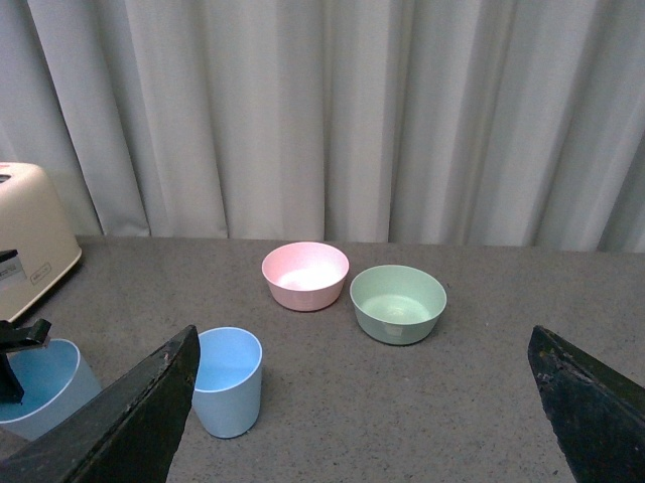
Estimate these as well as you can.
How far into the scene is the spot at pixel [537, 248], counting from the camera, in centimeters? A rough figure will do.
69 cm.
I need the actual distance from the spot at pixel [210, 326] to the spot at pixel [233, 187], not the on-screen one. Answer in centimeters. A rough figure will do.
26 cm.
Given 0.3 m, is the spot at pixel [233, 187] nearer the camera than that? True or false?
False.
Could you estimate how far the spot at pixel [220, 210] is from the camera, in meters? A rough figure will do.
0.69 m.
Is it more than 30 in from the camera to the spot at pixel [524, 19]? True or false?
False.
